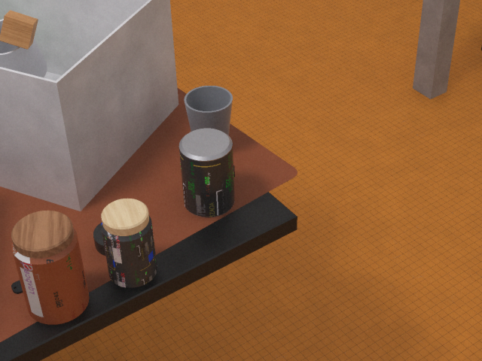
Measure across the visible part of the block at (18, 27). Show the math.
True span ≈ 4.8 cm
Endpoints: (13, 44), (23, 14)
Span in pixels = √((23 - 13)² + (44 - 14)²) = 32 px
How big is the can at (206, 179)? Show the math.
True span ≈ 12.5 cm
Endpoints: (205, 128), (208, 216)
Span in pixels = √((208 - 205)² + (216 - 128)²) = 88 px
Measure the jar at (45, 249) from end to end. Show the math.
True span ≈ 14.3 cm
Endpoints: (36, 211), (64, 321)
Span in pixels = √((64 - 36)² + (321 - 211)²) = 114 px
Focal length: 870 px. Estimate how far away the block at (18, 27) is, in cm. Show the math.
Depth = focal length × true span / span in pixels = 870 × 4.8 / 32 = 130.5 cm
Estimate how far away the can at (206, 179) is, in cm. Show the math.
Depth = focal length × true span / span in pixels = 870 × 12.5 / 88 = 123.6 cm
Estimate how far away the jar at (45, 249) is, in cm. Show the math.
Depth = focal length × true span / span in pixels = 870 × 14.3 / 114 = 109.1 cm
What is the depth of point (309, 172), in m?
2.28
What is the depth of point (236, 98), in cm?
255.8
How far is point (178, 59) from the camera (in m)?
2.74
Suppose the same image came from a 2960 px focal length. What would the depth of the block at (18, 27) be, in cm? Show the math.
Depth = focal length × true span / span in pixels = 2960 × 4.8 / 32 = 444.0 cm
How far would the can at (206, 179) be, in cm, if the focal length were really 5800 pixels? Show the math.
Depth = focal length × true span / span in pixels = 5800 × 12.5 / 88 = 823.9 cm
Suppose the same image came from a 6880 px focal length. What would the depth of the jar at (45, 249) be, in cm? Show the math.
Depth = focal length × true span / span in pixels = 6880 × 14.3 / 114 = 863.0 cm
